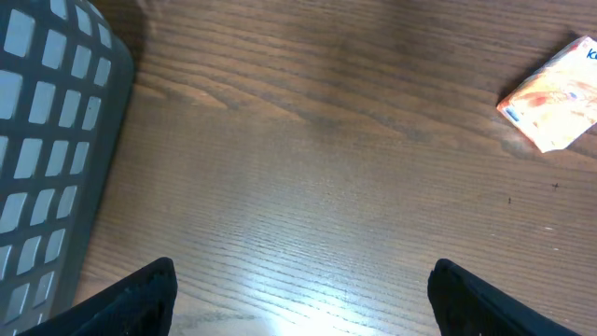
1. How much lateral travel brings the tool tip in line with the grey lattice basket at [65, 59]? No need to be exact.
Left 16 centimeters
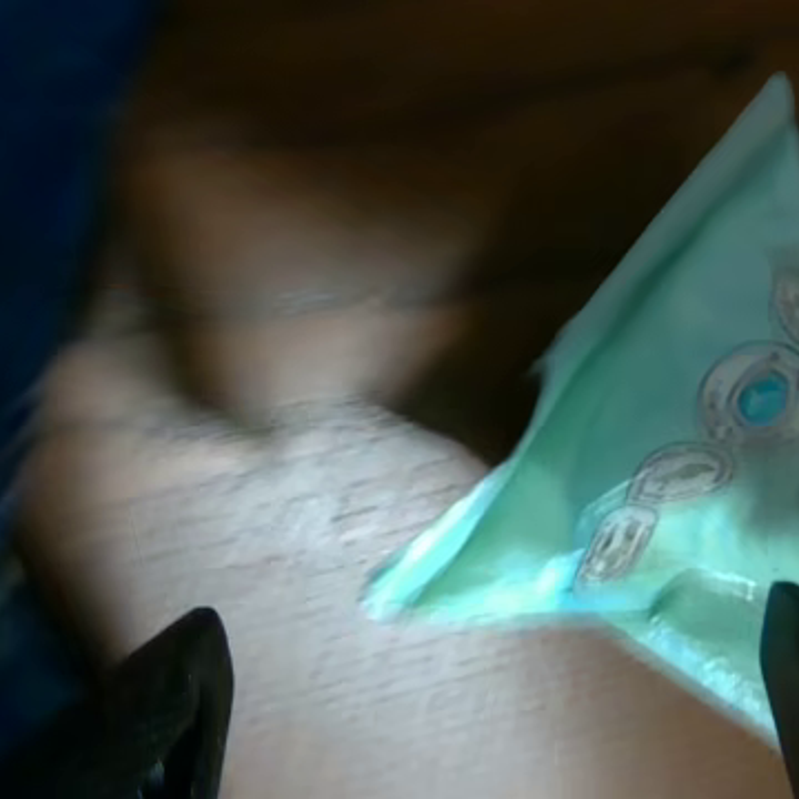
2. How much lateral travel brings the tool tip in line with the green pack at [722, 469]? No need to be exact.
Right 4 centimeters
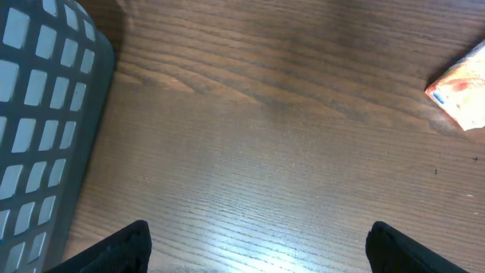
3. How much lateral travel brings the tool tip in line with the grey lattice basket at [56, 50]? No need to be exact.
Left 16 centimeters
